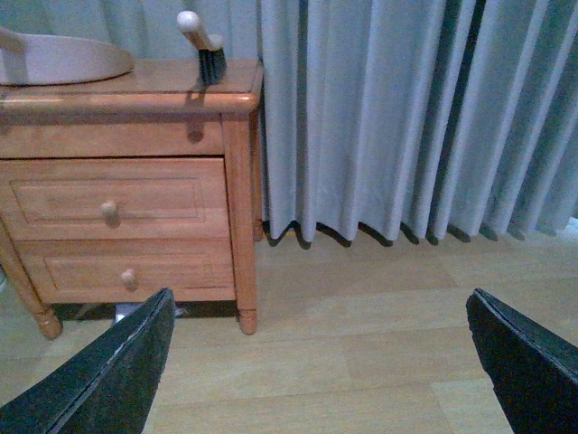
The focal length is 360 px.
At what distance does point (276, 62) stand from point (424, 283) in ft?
2.18

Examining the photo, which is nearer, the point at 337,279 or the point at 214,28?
the point at 214,28

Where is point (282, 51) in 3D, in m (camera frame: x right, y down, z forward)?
(-0.015, -0.366, 0.772)

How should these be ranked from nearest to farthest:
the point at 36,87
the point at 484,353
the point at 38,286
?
the point at 484,353, the point at 36,87, the point at 38,286

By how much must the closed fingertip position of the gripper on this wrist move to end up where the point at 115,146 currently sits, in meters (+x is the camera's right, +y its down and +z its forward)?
(-0.274, -0.136, 0.448)

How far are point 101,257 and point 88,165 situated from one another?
17.6cm

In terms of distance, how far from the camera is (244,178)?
59.0cm

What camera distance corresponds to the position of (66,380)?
0.218 ft

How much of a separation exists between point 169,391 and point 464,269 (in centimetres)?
80.6

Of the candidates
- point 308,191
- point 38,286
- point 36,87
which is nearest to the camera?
point 36,87

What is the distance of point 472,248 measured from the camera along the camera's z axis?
1072 mm

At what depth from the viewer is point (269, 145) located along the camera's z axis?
0.85m

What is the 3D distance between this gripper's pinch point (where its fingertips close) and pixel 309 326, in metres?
0.76

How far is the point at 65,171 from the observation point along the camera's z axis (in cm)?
56.6

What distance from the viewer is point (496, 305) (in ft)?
0.29

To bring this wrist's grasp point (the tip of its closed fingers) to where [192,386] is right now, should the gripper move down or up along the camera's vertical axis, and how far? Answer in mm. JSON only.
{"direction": "down", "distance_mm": 294}

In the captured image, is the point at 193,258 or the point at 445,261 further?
the point at 445,261

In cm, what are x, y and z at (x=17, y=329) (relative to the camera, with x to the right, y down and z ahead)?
(-58.2, 23.2, 76.3)

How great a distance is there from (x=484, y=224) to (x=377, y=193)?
0.34m

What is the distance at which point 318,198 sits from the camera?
0.92 m

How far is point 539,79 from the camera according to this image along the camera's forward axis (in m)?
0.80

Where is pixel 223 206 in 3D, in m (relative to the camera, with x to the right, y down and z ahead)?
(-0.111, -0.025, 0.612)

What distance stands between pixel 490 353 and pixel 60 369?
3.85 inches

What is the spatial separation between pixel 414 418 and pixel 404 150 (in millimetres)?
561

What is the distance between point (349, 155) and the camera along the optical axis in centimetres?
86.7

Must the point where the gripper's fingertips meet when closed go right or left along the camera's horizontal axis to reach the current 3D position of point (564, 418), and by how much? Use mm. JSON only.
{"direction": "right", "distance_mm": 46}

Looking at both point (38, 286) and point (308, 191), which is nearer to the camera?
point (38, 286)
